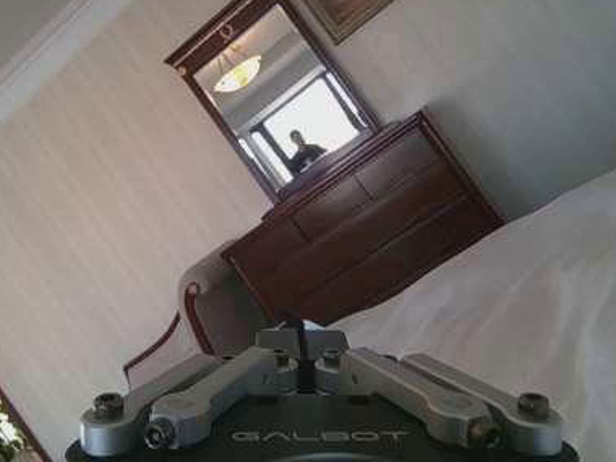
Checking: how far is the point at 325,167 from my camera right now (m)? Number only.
3.31

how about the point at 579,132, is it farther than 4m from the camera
nope

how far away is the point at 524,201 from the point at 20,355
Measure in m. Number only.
3.20

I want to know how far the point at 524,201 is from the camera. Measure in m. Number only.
3.19

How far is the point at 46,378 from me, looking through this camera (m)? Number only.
4.06

